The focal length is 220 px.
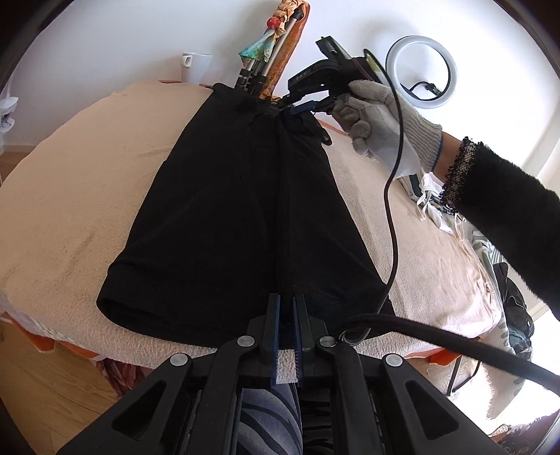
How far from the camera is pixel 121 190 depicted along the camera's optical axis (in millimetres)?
144

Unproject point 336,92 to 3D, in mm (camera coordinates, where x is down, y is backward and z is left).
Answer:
(-196, -226, -70)

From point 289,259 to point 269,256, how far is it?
1.5 cm

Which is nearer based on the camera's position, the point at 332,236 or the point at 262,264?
the point at 262,264

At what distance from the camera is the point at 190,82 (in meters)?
0.40

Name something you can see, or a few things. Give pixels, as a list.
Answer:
- ring light (421, 70)
- beige towel-covered table (70, 196)

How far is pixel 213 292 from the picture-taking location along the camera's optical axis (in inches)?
4.88

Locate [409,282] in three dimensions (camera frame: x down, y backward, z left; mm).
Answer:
(49, -227, -155)

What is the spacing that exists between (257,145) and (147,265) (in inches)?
8.48

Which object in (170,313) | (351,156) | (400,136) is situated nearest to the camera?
(170,313)

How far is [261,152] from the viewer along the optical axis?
25.6 cm

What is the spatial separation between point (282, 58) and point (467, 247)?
0.73m

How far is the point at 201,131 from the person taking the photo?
23.7cm

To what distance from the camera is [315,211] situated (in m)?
0.21

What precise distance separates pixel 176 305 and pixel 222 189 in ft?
0.37

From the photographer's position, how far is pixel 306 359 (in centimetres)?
7.2

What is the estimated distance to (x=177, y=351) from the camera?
0.325 feet

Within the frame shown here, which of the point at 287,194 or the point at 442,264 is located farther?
the point at 442,264
